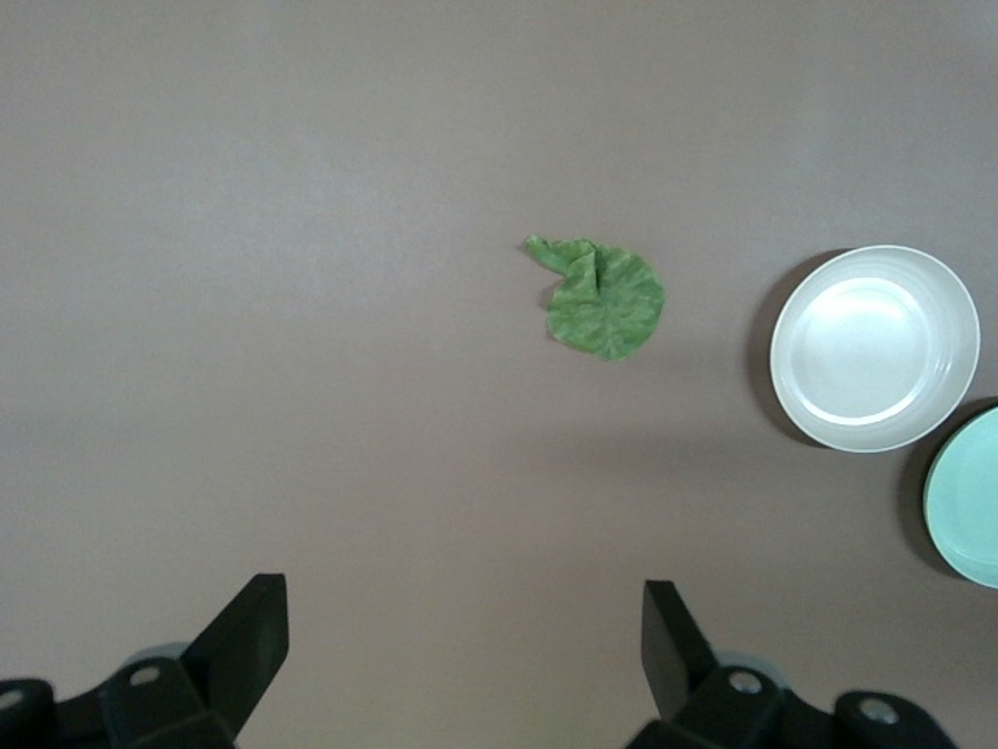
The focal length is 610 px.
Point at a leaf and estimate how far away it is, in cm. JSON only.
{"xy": [602, 297], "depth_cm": 57.7}
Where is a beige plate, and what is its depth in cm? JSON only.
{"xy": [875, 347], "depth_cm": 58.6}
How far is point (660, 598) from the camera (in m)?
0.137
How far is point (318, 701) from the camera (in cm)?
65.4
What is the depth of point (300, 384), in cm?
59.9
